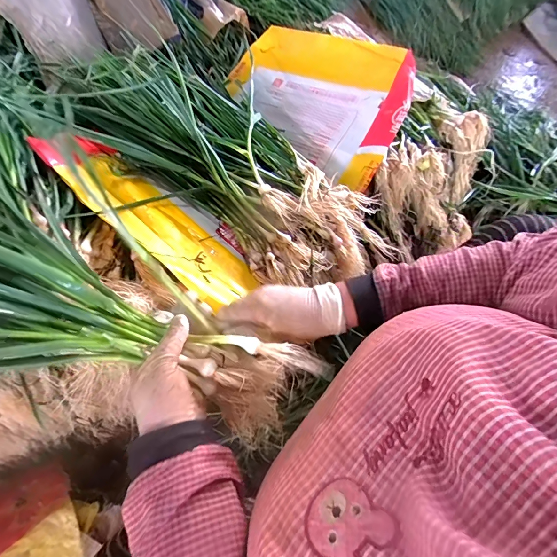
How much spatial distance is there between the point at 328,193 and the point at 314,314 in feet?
1.101

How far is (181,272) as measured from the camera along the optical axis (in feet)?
1.700

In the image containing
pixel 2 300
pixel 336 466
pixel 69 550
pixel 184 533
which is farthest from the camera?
pixel 69 550

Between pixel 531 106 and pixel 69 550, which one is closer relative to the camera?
pixel 69 550

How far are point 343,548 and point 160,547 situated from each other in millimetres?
160

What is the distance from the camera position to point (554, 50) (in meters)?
1.539

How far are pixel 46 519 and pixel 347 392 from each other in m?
0.630

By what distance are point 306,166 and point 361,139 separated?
15.8cm

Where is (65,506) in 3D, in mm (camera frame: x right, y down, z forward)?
(-372, 398, 611)

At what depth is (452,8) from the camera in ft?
4.528

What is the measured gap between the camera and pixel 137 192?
562 millimetres

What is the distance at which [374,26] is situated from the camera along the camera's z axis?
53.11 inches

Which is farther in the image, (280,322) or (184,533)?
(280,322)

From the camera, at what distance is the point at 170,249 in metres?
0.543

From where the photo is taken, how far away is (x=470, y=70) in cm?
149.4

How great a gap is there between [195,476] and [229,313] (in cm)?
15.8

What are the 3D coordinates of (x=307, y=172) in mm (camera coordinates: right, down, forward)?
(53, -193, 640)

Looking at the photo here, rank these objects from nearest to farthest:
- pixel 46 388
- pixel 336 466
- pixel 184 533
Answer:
pixel 336 466
pixel 184 533
pixel 46 388

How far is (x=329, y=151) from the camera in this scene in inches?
28.79

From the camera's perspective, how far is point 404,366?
0.260 meters

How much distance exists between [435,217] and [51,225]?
2.302 feet

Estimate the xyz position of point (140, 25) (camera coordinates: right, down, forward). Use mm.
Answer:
(-362, -667, 917)

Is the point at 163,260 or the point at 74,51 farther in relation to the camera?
the point at 74,51
